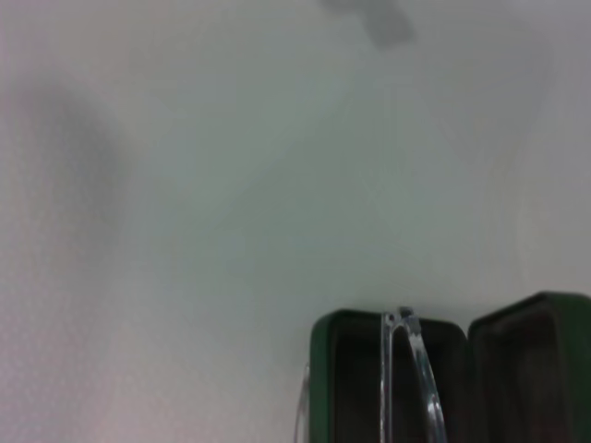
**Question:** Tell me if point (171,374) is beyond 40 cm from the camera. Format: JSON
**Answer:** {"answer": false}

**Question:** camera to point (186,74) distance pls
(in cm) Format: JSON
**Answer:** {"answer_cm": 27.8}

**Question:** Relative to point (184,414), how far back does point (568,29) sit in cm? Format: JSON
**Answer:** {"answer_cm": 12.6}

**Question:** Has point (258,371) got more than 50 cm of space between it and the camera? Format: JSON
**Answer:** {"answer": false}

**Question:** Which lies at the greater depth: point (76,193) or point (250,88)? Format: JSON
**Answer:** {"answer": "point (250,88)"}

